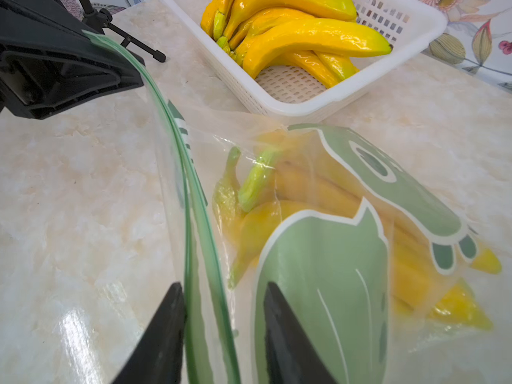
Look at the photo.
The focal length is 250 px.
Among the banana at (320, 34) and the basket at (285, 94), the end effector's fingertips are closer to the banana.
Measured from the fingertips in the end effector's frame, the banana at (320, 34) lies 0.108 m right, 0.072 m up and 0.268 m forward.
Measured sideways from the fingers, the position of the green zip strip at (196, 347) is 0.011 m left.
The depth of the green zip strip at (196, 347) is 0.087 m.
